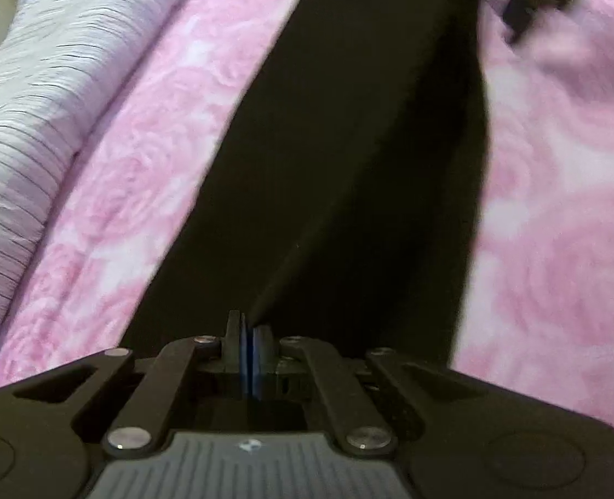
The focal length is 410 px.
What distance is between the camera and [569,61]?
0.782 feet

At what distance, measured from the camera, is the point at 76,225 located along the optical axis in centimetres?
35.6

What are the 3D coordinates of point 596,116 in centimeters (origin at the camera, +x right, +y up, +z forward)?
(20.0, 8.5, 21.4)

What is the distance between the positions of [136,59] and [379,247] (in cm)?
41.7

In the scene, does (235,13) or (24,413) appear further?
(235,13)

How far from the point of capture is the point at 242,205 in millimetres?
274

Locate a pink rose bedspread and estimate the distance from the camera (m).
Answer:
(586, 202), 0.197 m

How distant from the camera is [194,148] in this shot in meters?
0.341

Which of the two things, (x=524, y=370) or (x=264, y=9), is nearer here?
(x=524, y=370)

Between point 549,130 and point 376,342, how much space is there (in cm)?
17.6

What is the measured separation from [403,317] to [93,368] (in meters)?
0.168

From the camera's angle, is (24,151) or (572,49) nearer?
(572,49)

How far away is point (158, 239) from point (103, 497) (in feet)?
0.922

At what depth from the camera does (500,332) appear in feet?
0.625

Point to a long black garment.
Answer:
[367, 119]

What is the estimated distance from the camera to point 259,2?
0.432 metres

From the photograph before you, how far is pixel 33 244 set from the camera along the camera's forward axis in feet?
1.168

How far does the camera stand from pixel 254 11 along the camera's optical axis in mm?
424

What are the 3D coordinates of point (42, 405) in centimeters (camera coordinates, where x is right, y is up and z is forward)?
(-4.9, -3.1, 6.1)
